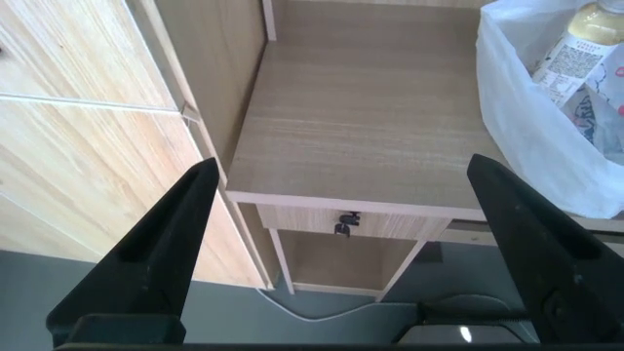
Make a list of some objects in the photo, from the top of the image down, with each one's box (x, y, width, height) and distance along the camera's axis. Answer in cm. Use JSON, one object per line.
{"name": "white plastic bag", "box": [477, 0, 147, 218], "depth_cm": 38.5}
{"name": "clear plastic bottle", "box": [532, 0, 92, 107], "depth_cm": 39.4}
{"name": "wooden drawer", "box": [0, 0, 176, 109], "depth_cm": 28.5}
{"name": "light wood cabinet", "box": [0, 0, 280, 289], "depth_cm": 34.7}
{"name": "light wood cabinet", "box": [227, 0, 279, 299], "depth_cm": 48.0}
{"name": "wooden drawer", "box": [0, 99, 266, 189], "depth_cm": 50.8}
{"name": "wooden drawer", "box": [257, 205, 192, 35], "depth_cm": 50.7}

